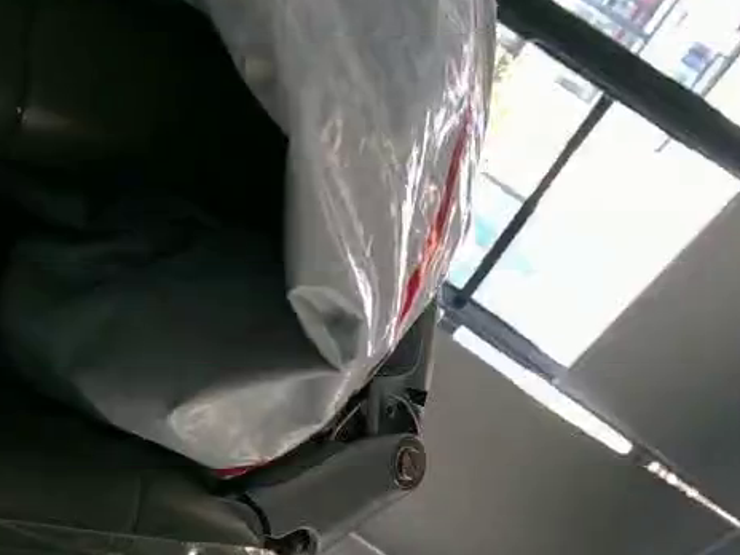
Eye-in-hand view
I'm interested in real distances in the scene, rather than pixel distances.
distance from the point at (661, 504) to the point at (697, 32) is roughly 1.8 m
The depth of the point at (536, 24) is 2.7 m.
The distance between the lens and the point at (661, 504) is 2.7 m.
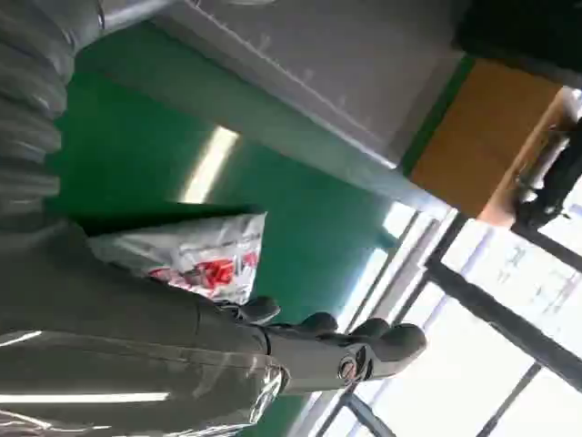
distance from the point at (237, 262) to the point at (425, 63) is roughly 0.3 m
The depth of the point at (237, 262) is 0.4 m.
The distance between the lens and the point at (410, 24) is 0.3 m.
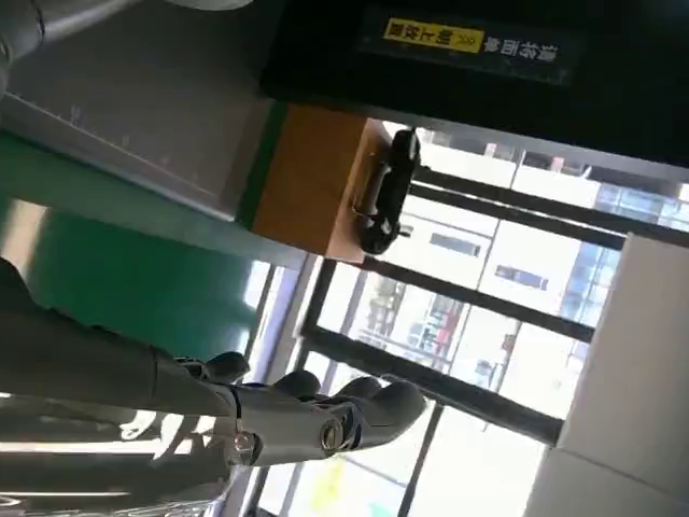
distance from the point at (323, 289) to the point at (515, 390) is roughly 1.3 m
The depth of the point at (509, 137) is 0.4 m.
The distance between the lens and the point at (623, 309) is 2.3 m.
